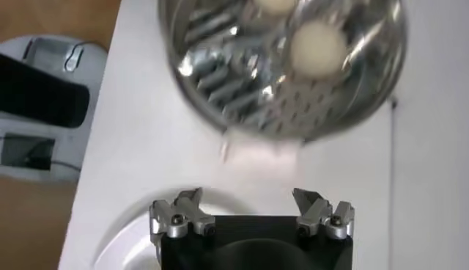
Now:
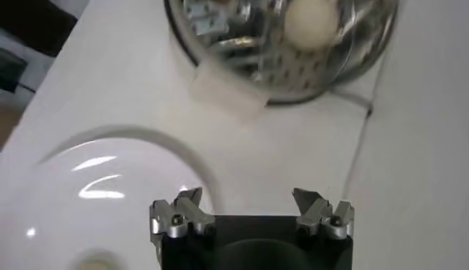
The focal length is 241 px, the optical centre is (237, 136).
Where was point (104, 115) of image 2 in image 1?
[142, 186]
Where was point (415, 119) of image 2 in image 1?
[445, 97]
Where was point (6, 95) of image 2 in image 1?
[44, 174]
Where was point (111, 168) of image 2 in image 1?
hidden
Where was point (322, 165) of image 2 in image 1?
[362, 173]
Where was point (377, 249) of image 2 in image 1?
[444, 243]
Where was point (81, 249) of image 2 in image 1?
out of view
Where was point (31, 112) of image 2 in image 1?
[78, 202]
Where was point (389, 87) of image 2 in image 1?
[408, 74]
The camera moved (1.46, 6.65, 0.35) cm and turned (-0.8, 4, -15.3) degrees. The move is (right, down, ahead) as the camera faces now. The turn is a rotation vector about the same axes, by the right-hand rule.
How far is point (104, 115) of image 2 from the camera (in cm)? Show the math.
Match in image 1: (142, 186)
Lens distortion: small
With the camera's turn undone = (142, 186) rotated by (0.8, -4, 15.3) degrees = (113, 154)
Shift in y = 154 - 115 = 39 px
Pixels from centre = 154 - 136 = 18 px
Depth = (focal length * move down - pixels from centre * move ahead) / shift = (241 * 6.65 - 18 * 0.35) / 39 = (1602.65 - 6.3) / 39 = 1596.35 / 39 = 40.9 cm
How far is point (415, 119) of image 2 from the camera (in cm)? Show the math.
Match in image 1: (445, 97)
Lens distortion: small
With the camera's turn undone = (445, 97) rotated by (0.8, -4, 15.3) degrees = (421, 147)
Shift in y = 147 - 119 = 28 px
Pixels from centre = 147 - 136 = 11 px
Depth = (focal length * move down - pixels from centre * move ahead) / shift = (241 * 6.65 - 11 * 0.35) / 28 = (1602.65 - 3.85) / 28 = 1598.8 / 28 = 57.1 cm
